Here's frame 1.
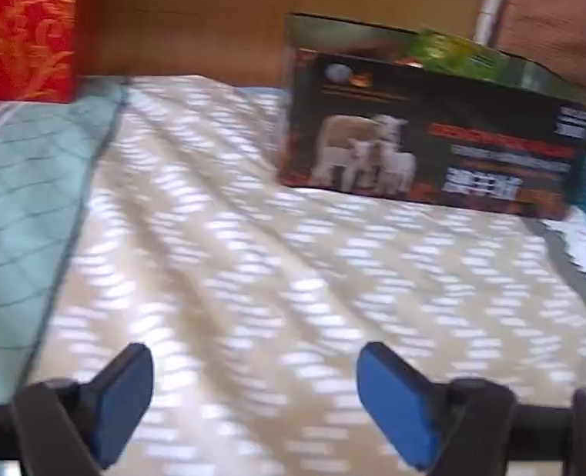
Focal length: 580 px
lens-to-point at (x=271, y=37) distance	510 millimetres
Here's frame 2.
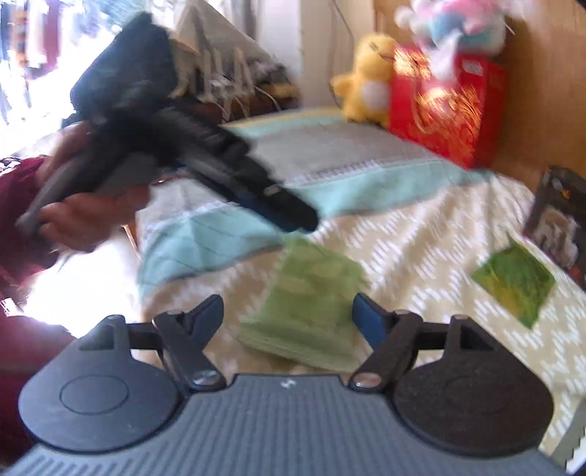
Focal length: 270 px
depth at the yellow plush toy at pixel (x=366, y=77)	480 millimetres
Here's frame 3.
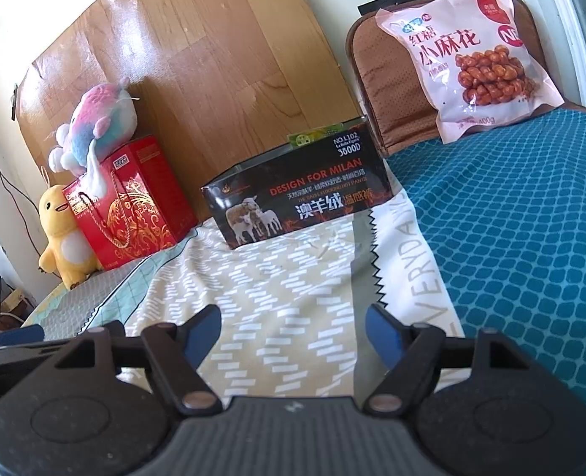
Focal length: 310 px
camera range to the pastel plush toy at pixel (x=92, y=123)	412 millimetres
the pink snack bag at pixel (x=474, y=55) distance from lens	320 millimetres
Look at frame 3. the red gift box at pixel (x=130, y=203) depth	499 millimetres
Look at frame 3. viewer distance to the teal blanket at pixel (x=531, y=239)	164 millimetres
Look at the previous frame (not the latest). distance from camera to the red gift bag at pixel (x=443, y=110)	372 millimetres
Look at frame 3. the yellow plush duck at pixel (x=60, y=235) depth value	527 millimetres
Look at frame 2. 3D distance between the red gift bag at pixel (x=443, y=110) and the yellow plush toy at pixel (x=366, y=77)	188 millimetres
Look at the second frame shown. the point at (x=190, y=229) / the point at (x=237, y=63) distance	688 millimetres
